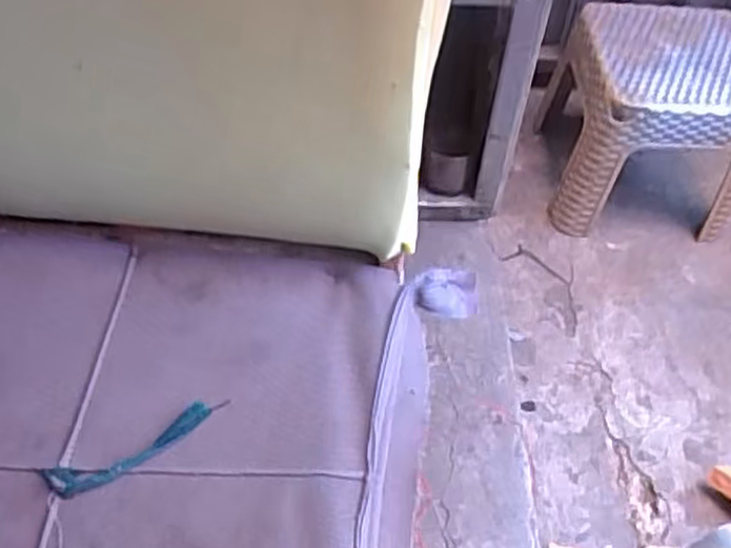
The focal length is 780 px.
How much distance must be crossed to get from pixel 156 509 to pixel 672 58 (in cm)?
100.3

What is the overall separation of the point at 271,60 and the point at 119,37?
0.11 metres

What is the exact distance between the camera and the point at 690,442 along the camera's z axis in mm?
1091

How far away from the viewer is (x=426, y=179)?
1108mm

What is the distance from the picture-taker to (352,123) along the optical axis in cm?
60.8

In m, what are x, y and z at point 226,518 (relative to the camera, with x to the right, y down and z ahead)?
(-0.104, 0.184, 0.575)

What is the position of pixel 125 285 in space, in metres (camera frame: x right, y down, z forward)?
(-0.210, 0.011, 0.684)

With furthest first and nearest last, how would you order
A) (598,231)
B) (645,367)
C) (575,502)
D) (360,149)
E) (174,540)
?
(598,231), (645,367), (575,502), (360,149), (174,540)

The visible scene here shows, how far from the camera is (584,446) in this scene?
1084 mm

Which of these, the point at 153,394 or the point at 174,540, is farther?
the point at 153,394

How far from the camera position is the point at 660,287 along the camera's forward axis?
4.083 ft

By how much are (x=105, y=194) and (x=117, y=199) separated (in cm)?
1.0

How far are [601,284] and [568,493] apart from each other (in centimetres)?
36.9

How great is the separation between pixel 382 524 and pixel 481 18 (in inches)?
23.33

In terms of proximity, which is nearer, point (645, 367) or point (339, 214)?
point (339, 214)

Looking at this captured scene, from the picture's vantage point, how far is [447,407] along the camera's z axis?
3.179 feet

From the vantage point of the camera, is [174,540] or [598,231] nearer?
[174,540]

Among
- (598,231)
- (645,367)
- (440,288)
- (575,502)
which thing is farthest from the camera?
(598,231)

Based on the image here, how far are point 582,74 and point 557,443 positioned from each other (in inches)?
22.32

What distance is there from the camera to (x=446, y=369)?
3.271 feet

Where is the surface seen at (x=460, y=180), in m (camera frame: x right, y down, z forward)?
(0.133, -0.130, 1.097)

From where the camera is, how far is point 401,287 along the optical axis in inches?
27.61

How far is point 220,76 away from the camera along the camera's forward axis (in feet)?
1.97
